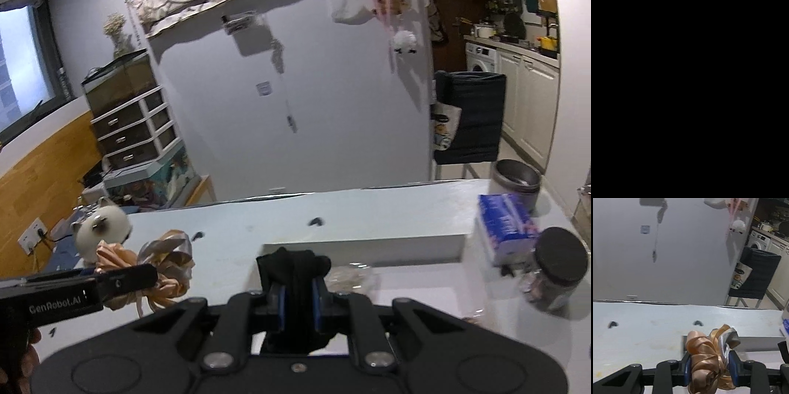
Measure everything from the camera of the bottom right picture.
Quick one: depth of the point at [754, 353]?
I'd estimate 44.1 cm.
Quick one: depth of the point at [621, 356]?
I'd estimate 37.2 cm.
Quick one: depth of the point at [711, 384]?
I'd estimate 11.7 cm.
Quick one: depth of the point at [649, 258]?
I'd estimate 112.2 cm.
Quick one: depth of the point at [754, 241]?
I'd estimate 290.9 cm.
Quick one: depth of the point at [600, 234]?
I'd estimate 96.9 cm.
